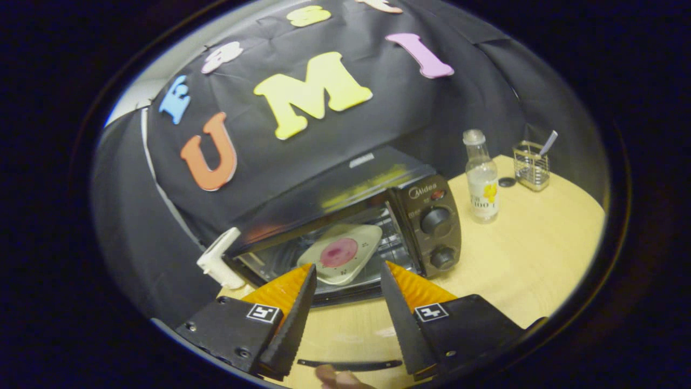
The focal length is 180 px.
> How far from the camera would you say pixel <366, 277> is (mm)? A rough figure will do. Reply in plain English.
It's 257 mm away.
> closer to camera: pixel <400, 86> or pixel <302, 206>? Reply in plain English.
Pixel <302, 206> is nearer.
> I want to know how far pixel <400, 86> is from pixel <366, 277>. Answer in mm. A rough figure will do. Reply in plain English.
I get 591 mm.
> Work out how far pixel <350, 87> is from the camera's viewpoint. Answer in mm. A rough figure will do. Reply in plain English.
Estimated at 441 mm.
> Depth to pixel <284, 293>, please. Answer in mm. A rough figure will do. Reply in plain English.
About 90 mm.
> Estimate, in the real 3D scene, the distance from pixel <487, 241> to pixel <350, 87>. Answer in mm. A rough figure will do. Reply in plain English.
Straight line: 576 mm.
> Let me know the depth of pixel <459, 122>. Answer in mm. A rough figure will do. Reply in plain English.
Looks like 464 mm.
